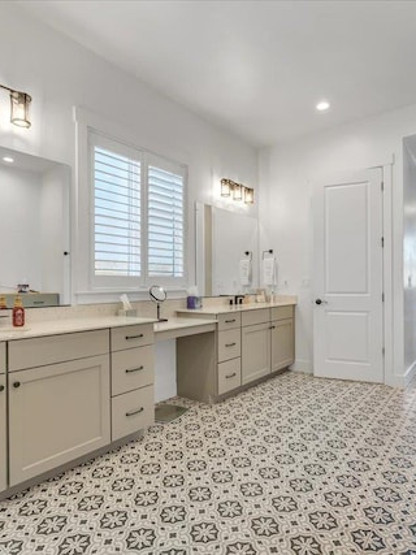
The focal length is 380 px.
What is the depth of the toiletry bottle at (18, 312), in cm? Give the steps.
Endpoints: (18, 293), (18, 327)
Actual span ≈ 21.6 cm
Span in the image = 327 − 293 = 34 px
Depth = focal length × actual span ÷ span in the image = 380 × 21.6 ÷ 34 = 241.4 cm
